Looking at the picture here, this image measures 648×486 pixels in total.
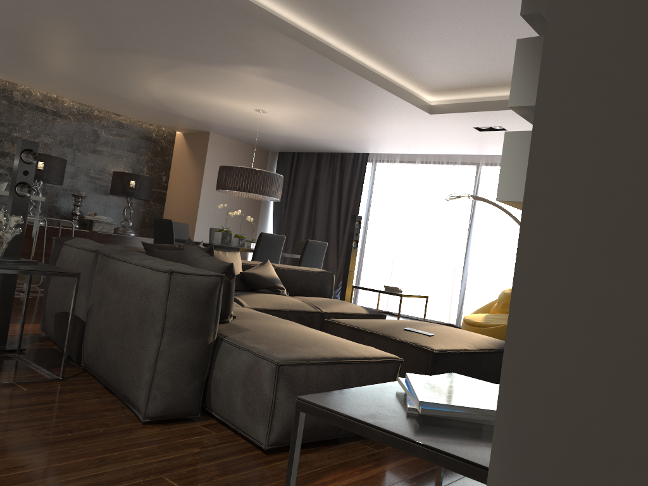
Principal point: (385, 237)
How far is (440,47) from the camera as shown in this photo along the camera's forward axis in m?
4.70

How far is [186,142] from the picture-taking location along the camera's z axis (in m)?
9.29

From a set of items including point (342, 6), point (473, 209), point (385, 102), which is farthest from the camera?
point (473, 209)

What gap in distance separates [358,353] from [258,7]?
2886 mm

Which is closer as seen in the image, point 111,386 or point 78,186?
point 111,386

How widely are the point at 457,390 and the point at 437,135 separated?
608 centimetres

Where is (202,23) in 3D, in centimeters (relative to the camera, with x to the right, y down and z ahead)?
(-145, -169, 441)

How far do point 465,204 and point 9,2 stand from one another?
593 centimetres

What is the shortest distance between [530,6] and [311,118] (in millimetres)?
6232

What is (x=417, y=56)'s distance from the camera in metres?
4.96

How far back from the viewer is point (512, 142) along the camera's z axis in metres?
1.05

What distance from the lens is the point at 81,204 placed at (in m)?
8.39

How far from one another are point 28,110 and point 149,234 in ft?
8.28

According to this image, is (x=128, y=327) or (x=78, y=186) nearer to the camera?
(x=128, y=327)

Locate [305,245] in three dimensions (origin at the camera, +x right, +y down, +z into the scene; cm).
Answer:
(-94, 10, 655)

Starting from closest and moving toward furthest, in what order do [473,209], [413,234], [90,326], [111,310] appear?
[111,310] → [90,326] → [473,209] → [413,234]

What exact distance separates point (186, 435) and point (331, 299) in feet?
8.31

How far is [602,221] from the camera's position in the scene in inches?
21.4

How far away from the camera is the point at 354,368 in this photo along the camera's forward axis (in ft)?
8.25

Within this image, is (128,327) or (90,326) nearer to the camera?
(128,327)

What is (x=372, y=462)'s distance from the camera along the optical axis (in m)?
2.33

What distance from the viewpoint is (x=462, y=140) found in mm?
7101

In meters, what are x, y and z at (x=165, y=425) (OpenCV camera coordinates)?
(-0.96, 0.82, 2.43)
